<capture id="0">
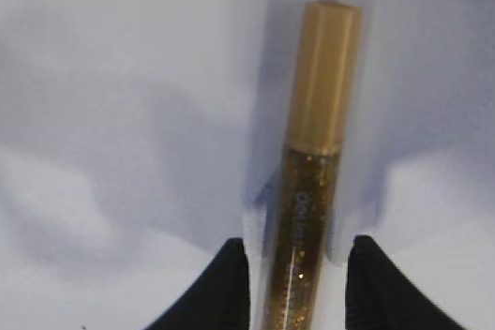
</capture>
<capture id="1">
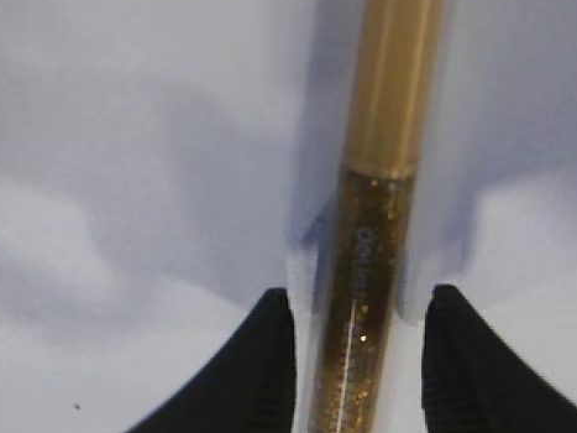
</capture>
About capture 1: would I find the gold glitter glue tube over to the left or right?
right
